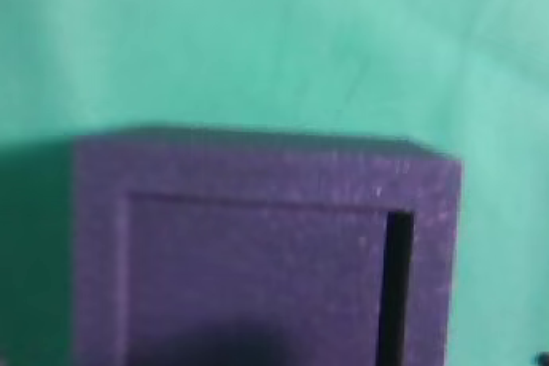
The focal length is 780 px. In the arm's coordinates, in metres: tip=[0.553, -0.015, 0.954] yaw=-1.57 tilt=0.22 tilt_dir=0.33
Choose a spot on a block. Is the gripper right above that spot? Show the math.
Block: at (249, 331)
Spot straight below the gripper: (276, 244)
Gap right in the picture ≈ -0.006 m
Gap up in the picture ≈ -0.021 m
Picture right, in the arm's axes = (cos(yaw), sin(yaw)) = (cos(-1.57), sin(-1.57)) = (0.001, -1.000)
Picture up, in the arm's axes = (-sin(yaw), cos(yaw)) = (1.000, 0.001)
Move = gap right × picture right + gap up × picture up = -0.006 × (0.001, -1.000) + (-0.021) × (1.000, 0.001) = (-0.021, 0.006) m
Target = tip + move = (0.553, -0.015) + (-0.021, 0.006) = (0.532, -0.009) m
Length of the move = √((-0.021)² + 0.006²) = 0.022 m
Lined up (within 0.02 m)? 0.022 ≥ 0.02, so no
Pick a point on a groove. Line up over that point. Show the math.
Groove: at (96, 325)
Spot straight below the gripper: (276, 244)
Gap right in the picture ≈ -0.041 m
Gap up in the picture ≈ -0.019 m
Picture right, in the arm's axes = (cos(yaw), sin(yaw)) = (cos(-1.57), sin(-1.57)) = (0.001, -1.000)
Picture up, in the arm's axes = (-sin(yaw), cos(yaw)) = (1.000, 0.001)
Move = gap right × picture right + gap up × picture up = -0.041 × (0.001, -1.000) + (-0.019) × (1.000, 0.001) = (-0.019, 0.041) m
Target = tip + move = (0.553, -0.015) + (-0.019, 0.041) = (0.534, 0.026) m
Length of the move = √((-0.019)² + 0.041²) = 0.045 m
Already lined up (within 0.02 m)? 0.045 ≥ 0.02, so no
